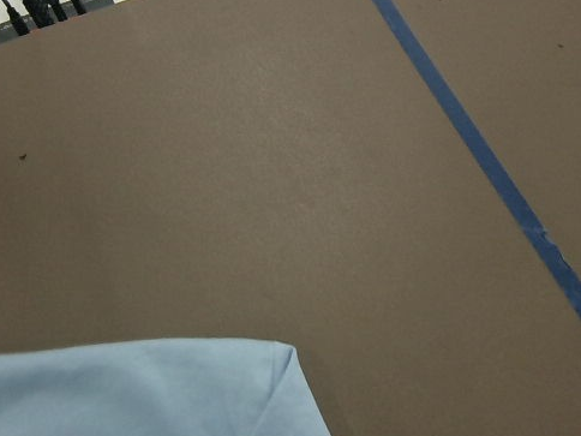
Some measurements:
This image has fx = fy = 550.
From the lens, the surface at (259, 107) is about 12 inches away.
Between the surface at (173, 381) and the surface at (549, 77), the object deeper in the scene is the surface at (549, 77).
The camera sees the surface at (457, 88) at a depth of 12 inches.
The estimated distance from the surface at (269, 264) to the surface at (457, 88) is 6 inches.
From where the picture was taken, the surface at (508, 328) is about 10 inches away.
Looking through the camera, the surface at (269, 264) is about 10 inches away.
